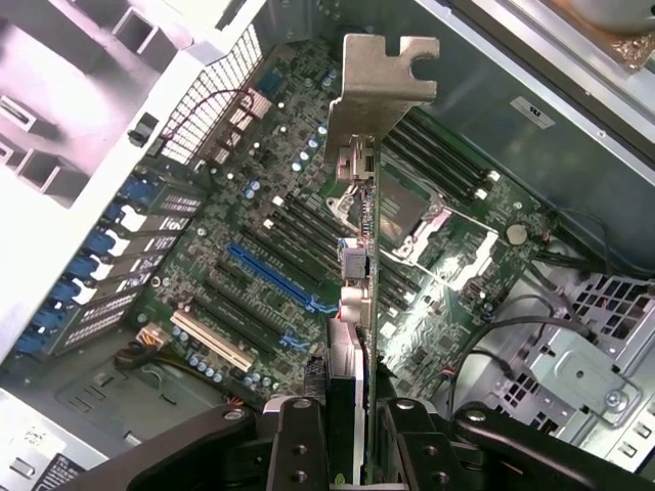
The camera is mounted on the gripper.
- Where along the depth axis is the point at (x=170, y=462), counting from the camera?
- 83 millimetres
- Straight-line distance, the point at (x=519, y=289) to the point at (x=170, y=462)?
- 378 millimetres
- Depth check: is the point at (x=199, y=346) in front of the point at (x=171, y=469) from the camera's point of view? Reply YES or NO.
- NO
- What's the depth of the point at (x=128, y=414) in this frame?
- 283 millimetres
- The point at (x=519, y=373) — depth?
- 398 millimetres
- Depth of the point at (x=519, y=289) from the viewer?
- 390 millimetres
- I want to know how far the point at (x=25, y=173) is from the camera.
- 349 millimetres
